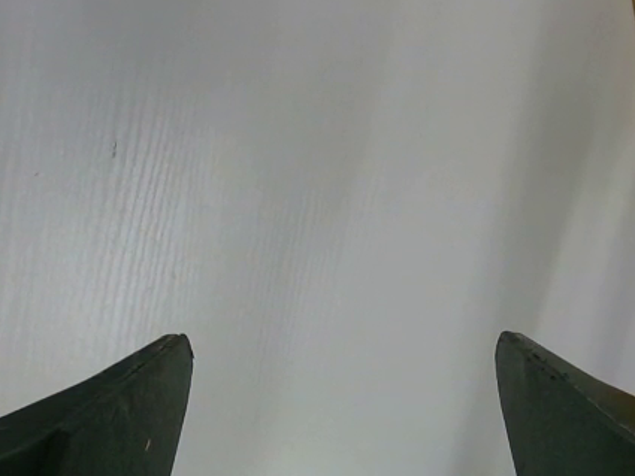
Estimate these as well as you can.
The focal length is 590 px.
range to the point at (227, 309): 31.2 centimeters.
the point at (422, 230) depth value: 38.8 centimeters.
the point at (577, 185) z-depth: 49.5 centimeters.
